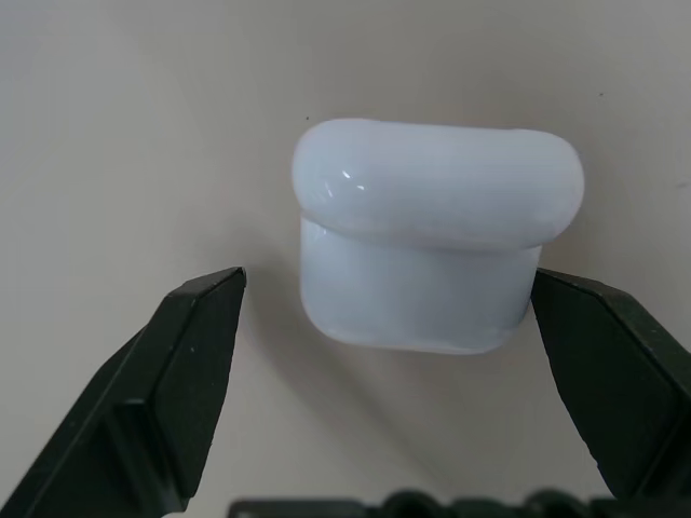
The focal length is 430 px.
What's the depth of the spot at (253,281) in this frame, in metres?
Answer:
0.104
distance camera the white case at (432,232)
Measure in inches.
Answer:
3.0
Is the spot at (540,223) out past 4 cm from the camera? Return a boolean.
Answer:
True
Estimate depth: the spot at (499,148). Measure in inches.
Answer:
2.8
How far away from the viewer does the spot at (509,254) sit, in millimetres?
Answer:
80
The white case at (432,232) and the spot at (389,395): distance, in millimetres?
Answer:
48
